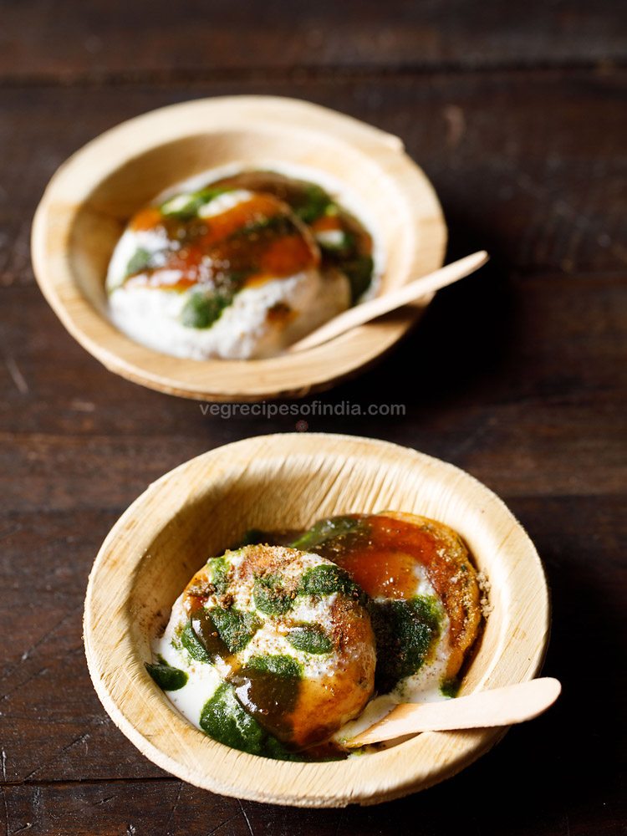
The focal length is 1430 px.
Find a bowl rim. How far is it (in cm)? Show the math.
Position in the image: (267, 771)
Endpoints: (87, 647), (545, 640)
Size in pixels = sqrt((545 - 87)^2 + (647 - 640)^2) = 458 px
Real size: about 13.5 cm
Depth = focal length * real size / size in pixels = 1430 * 13.5 / 458 = 42.2 cm
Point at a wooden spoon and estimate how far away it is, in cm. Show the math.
Position in the image: (466, 712)
Endpoints: (344, 741), (561, 689)
Size in pixels = sqrt((561 - 344)^2 + (741 - 689)^2) = 223 px
Real size: about 6.4 cm
Depth = focal length * real size / size in pixels = 1430 * 6.4 / 223 = 41.0 cm
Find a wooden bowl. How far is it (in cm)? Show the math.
Position in the image: (275, 504)
Endpoints: (84, 618), (542, 581)
Size in pixels = sqrt((542 - 84)^2 + (618 - 581)^2) = 459 px
Real size: about 14.4 cm
Depth = focal length * real size / size in pixels = 1430 * 14.4 / 459 = 44.9 cm
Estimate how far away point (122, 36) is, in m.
0.72
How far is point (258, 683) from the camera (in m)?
0.42
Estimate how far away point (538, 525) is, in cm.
53.4
